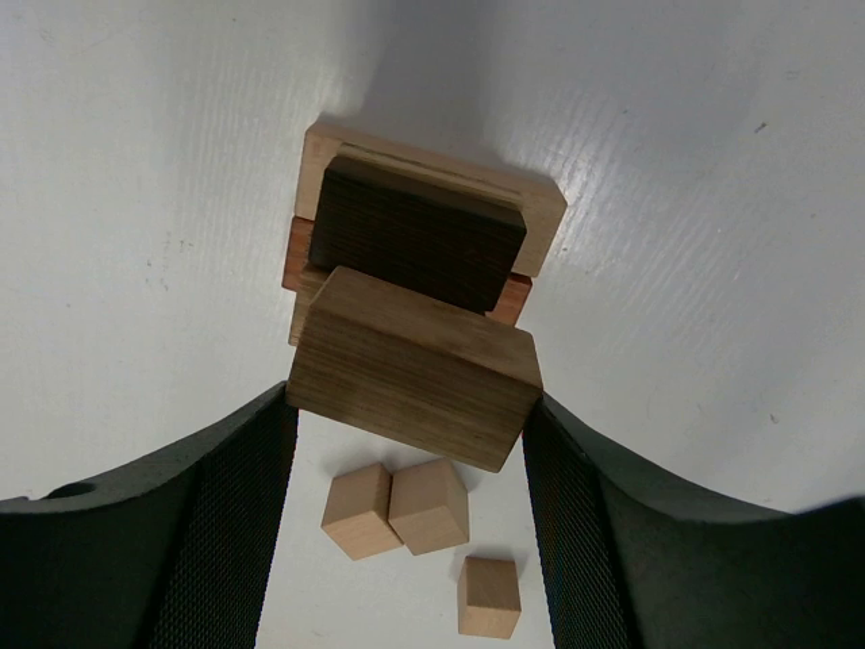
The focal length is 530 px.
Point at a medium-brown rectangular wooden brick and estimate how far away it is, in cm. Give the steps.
Location: (412, 379)
Edges: (394, 440), (442, 303)
Apparent size = √((442 − 394)² + (440 − 303)²) = 145 px
Physical size ≈ 3.8 cm
Distance = focal length × physical size / apparent size = 530 × 3.8 / 145 = 13.9 cm
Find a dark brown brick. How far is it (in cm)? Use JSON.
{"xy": [416, 233], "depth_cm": 15.1}
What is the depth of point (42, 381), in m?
0.243
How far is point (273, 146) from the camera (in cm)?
18.2
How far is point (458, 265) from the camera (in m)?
0.156
